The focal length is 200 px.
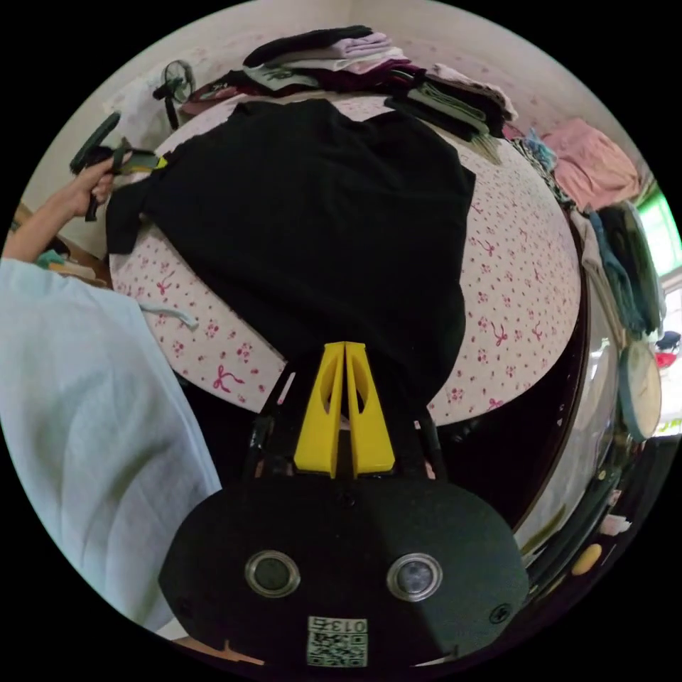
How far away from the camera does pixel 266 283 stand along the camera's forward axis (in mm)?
178

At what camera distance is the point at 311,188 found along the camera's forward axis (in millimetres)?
194

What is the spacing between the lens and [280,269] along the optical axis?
0.602 feet

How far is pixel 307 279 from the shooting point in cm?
18.5

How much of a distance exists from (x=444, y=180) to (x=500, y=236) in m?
0.12

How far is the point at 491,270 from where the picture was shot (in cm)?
20.6

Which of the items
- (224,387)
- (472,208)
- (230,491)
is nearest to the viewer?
(230,491)

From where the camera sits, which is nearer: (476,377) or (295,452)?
(295,452)

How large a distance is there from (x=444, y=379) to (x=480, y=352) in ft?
0.19

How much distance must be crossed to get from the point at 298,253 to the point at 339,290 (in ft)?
0.19

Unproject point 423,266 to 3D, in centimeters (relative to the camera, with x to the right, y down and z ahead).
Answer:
(8.5, -8.4, 19.1)

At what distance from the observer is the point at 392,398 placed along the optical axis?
3.22 inches

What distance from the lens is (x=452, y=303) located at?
7.37 inches

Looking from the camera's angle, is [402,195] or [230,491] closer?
[230,491]

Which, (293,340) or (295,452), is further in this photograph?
(293,340)

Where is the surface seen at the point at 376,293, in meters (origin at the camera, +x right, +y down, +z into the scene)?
(0.033, -0.051, 0.188)

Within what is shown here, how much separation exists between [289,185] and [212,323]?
189 millimetres

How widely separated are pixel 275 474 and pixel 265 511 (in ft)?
0.05

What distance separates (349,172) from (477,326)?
246mm

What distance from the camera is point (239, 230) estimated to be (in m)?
0.19

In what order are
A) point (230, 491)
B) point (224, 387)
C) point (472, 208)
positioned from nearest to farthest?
point (230, 491), point (224, 387), point (472, 208)

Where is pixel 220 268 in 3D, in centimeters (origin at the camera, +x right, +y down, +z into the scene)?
(-12.9, -8.2, 17.9)

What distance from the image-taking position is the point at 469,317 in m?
0.19
